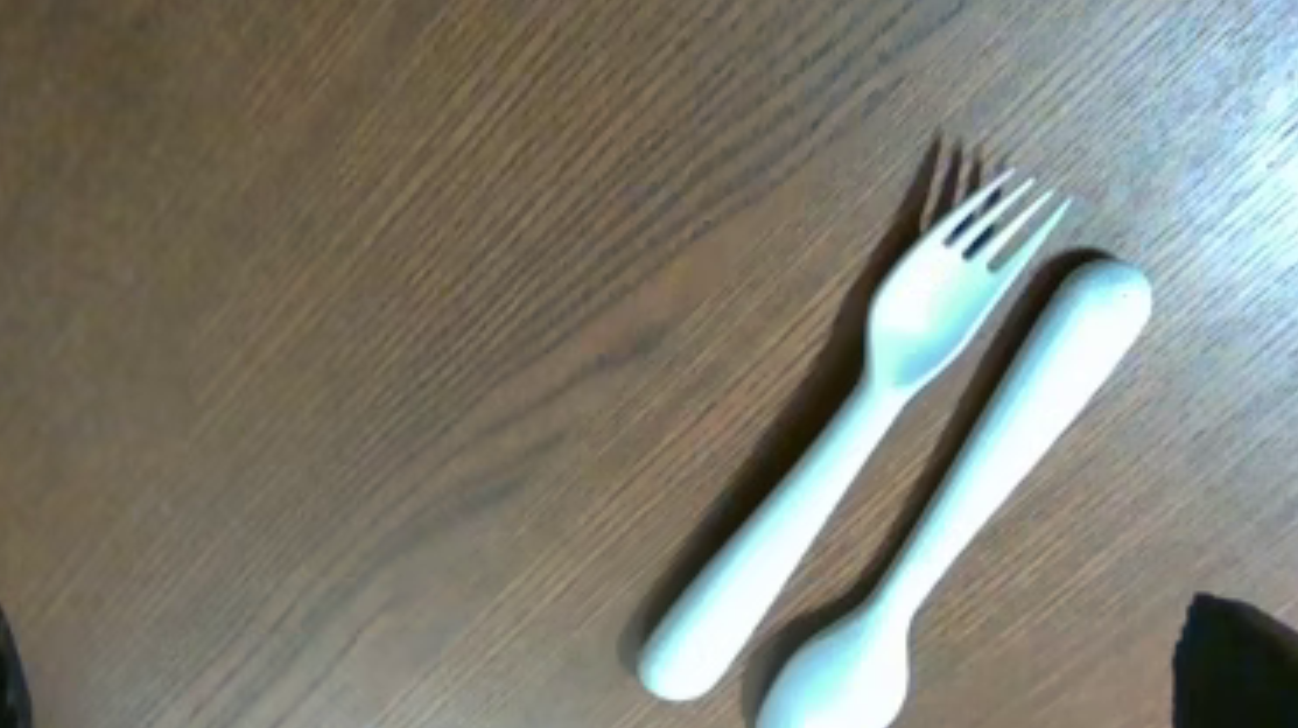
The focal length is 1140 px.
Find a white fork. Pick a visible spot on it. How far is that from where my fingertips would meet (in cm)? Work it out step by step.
Where the fingertips would meet: at (568, 668), depth ≈ 9.5 cm
White fork: at (935, 302), depth ≈ 25.5 cm
Ahead = object depth − fingertip depth = 25.5 − 9.5 = 16.0 cm
Right of the fingertips ≈ 8.2 cm
Down from the fingertips ≈ -2.3 cm
Distance = √(ahead² + right² + down²) = √(16.0² + 8.2² + (-2.3)²) = 18.1 cm
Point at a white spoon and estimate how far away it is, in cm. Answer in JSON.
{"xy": [841, 680], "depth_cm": 29.0}
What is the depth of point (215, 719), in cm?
30.4
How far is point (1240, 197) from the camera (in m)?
0.252
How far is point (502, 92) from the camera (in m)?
0.245
